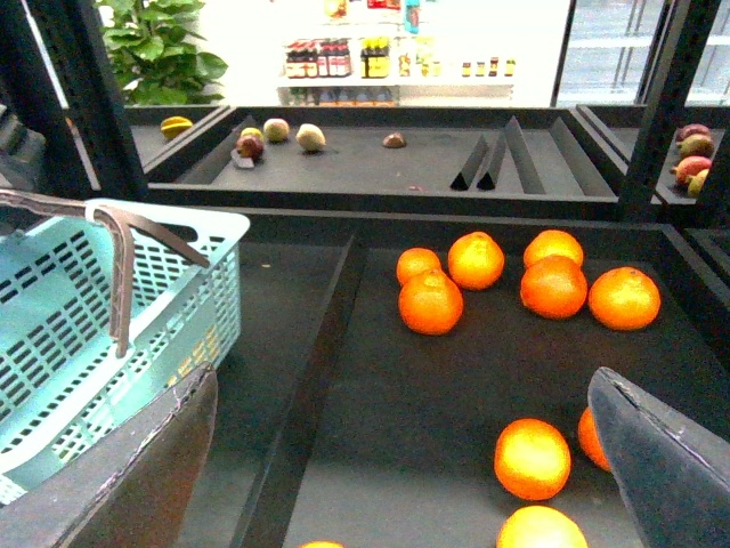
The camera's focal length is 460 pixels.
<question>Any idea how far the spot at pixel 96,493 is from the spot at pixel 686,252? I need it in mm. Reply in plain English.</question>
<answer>The Euclidean distance from the spot at pixel 96,493 to the spot at pixel 686,252 measures 912 millimeters.</answer>
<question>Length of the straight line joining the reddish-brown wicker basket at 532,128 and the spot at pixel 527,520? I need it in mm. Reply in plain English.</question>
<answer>I'd need a view that shows the reddish-brown wicker basket, and this one doesn't.</answer>
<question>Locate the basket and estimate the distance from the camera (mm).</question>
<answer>80,308, 674 millimeters</answer>
